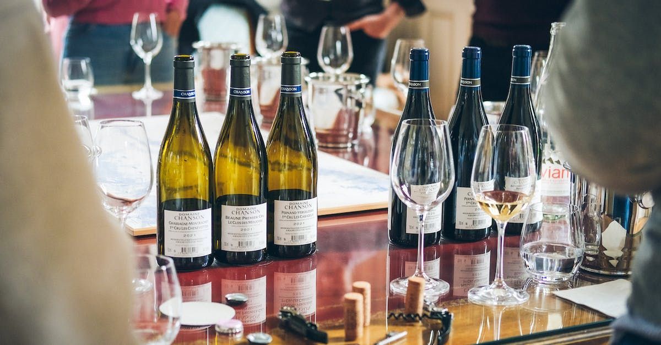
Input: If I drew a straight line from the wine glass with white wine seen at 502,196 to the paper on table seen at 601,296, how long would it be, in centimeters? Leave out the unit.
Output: 17.8
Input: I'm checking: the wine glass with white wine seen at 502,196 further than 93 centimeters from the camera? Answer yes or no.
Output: yes
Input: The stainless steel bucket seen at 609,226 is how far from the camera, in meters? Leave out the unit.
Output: 1.605
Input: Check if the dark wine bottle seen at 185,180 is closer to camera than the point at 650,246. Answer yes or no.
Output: no
